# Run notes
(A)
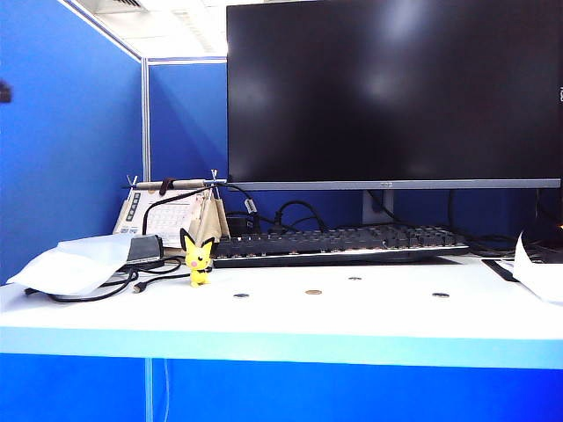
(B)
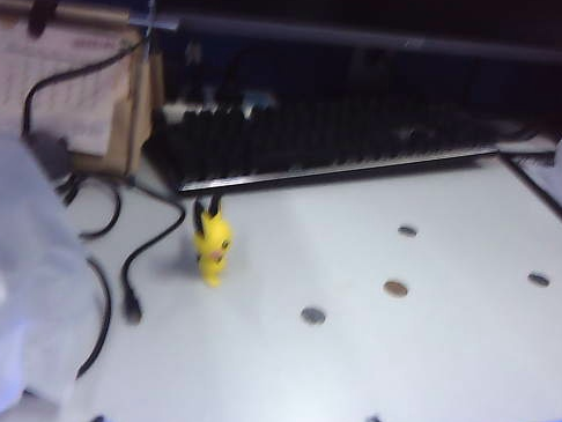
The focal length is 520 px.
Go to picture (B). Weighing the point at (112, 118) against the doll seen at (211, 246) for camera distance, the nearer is the doll seen at (211, 246).
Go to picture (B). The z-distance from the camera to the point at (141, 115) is 540 millimetres.
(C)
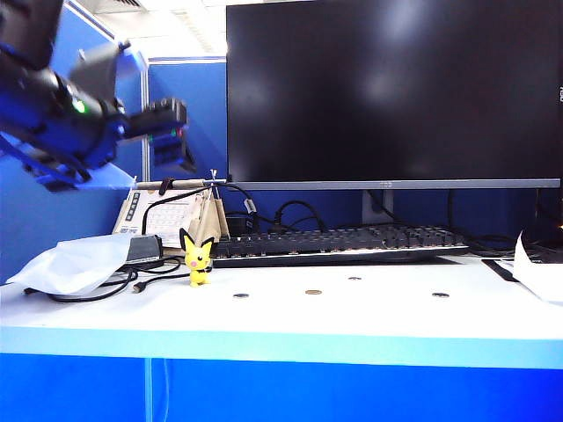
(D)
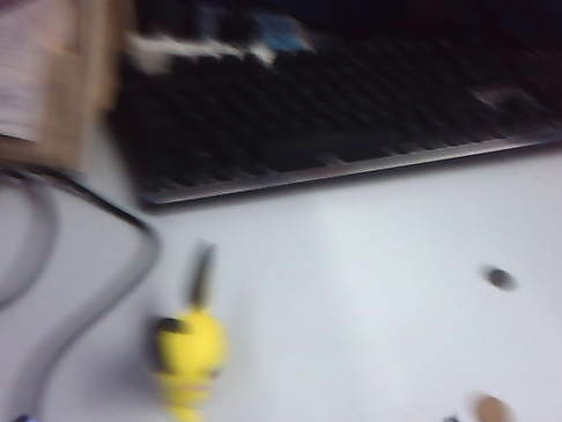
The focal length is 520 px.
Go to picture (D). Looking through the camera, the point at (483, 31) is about 517 millimetres away.
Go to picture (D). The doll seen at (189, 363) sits 213 millimetres from the camera.
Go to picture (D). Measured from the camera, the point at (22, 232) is 303 millimetres away.
